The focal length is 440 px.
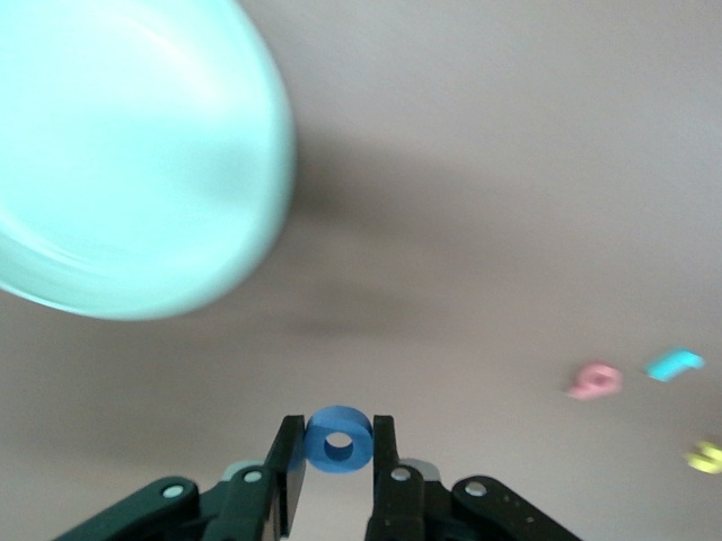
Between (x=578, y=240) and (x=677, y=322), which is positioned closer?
(x=578, y=240)

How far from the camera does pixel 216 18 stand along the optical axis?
0.20m

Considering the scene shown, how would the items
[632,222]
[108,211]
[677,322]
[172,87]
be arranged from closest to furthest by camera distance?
1. [172,87]
2. [108,211]
3. [632,222]
4. [677,322]

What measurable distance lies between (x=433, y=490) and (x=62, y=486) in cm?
35.0

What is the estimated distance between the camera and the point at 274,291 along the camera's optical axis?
0.910 feet

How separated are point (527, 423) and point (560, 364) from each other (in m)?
0.06

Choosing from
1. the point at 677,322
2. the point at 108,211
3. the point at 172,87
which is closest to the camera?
the point at 172,87

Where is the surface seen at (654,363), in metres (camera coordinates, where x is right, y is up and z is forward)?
(0.213, -0.065, 0.318)

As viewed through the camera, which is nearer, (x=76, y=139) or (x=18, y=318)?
(x=76, y=139)

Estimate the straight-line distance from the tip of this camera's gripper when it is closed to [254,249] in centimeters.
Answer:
12.6

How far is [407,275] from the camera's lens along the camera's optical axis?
278mm

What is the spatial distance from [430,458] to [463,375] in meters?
0.08

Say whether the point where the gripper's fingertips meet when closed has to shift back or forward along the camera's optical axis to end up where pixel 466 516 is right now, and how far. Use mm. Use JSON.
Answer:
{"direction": "back", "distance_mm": 61}

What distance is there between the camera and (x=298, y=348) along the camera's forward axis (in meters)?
0.30

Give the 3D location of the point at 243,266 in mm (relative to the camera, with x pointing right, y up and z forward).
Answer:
(-70, 5, 251)

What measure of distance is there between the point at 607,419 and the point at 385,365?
0.608ft

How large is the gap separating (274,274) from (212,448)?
15.4 cm

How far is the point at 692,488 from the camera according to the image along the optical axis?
1.235ft

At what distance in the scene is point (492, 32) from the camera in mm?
224

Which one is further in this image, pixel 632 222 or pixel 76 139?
pixel 632 222

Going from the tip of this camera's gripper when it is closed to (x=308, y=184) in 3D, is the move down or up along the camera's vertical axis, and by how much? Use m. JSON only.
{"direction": "up", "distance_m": 0.114}

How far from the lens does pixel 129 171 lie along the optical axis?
23.9 centimetres

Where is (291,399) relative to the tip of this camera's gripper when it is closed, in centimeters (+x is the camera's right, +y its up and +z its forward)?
(-4.2, -2.7, 14.9)

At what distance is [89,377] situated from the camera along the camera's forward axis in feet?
0.97

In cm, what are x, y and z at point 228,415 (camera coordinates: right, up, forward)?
(-9.9, -10.2, 31.6)

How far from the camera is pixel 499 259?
0.28 m

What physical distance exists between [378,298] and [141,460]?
0.22 meters
